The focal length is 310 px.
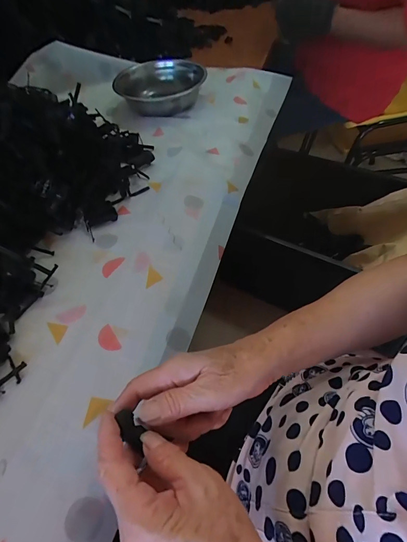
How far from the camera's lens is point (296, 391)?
34.5 cm

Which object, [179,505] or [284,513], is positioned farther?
[284,513]

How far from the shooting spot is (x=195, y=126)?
637 mm

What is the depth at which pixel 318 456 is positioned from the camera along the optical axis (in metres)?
0.262

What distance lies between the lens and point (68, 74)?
0.780 m

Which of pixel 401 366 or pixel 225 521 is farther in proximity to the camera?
pixel 401 366

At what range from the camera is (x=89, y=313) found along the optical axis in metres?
0.402

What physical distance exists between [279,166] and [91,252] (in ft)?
2.536

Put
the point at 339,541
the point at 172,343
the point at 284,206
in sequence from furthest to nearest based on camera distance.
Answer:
the point at 284,206, the point at 172,343, the point at 339,541

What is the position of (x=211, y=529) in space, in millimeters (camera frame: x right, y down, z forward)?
(5, 152, 184)

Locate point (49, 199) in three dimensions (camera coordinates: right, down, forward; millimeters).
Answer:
(-225, -104, 457)

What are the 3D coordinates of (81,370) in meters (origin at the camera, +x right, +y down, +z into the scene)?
(-0.135, 0.111, 0.349)

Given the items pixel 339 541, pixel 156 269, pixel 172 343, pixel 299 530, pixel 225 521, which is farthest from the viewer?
pixel 156 269

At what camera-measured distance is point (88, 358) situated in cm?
35.8

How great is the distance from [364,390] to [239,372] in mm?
118

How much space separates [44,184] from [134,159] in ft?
0.591

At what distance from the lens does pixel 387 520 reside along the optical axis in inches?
7.47

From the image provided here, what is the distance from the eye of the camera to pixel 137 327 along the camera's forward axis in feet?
1.257

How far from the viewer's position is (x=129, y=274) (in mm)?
431

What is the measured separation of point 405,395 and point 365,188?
1013 mm

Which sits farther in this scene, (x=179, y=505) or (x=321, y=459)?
(x=321, y=459)

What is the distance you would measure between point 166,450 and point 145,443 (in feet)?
0.061

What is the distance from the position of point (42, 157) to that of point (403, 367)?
1.711ft
